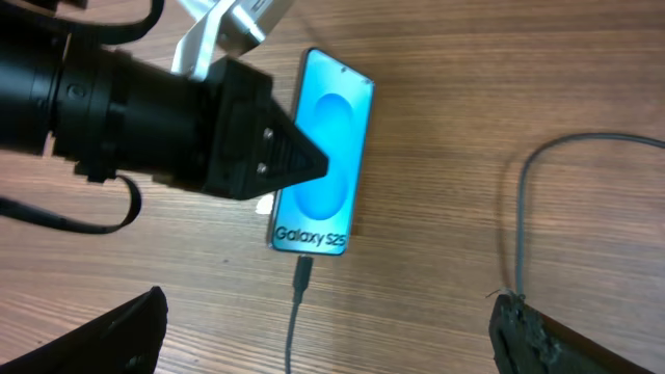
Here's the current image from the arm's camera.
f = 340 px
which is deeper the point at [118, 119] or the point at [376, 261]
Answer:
Checking the point at [118, 119] against the point at [376, 261], the farther from the camera turns out to be the point at [376, 261].
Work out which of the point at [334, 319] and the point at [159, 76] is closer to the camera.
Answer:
Of the point at [334, 319] and the point at [159, 76], nearest the camera position is the point at [159, 76].
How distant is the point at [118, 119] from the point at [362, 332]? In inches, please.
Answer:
Going straight from the point at [362, 332] to the point at [118, 119] covers 9.3 in.
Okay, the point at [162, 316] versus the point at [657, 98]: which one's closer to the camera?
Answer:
Of the point at [162, 316] and the point at [657, 98], the one in front from the camera's view is the point at [162, 316].
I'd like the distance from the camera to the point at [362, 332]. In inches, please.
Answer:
The image puts the point at [362, 332] at a depth of 11.0 in.
